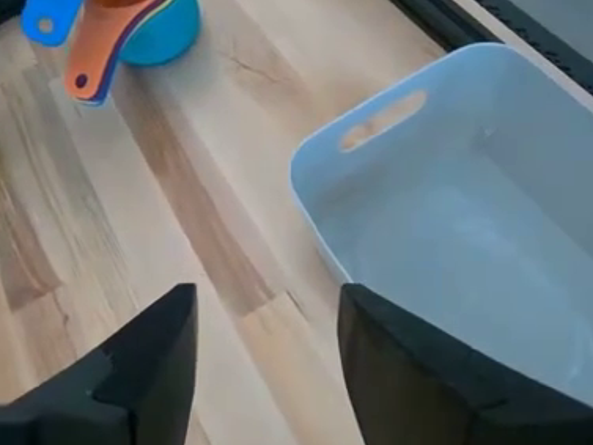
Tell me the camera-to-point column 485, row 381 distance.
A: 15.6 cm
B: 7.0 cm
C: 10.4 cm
B
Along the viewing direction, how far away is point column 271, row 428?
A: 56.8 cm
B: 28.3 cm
B
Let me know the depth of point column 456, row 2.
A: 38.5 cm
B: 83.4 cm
A
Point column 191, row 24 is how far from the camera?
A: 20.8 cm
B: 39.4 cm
B
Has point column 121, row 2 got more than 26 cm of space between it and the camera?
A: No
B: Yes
B
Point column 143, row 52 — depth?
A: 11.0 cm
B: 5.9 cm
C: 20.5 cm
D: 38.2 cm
D
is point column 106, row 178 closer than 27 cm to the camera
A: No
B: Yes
A
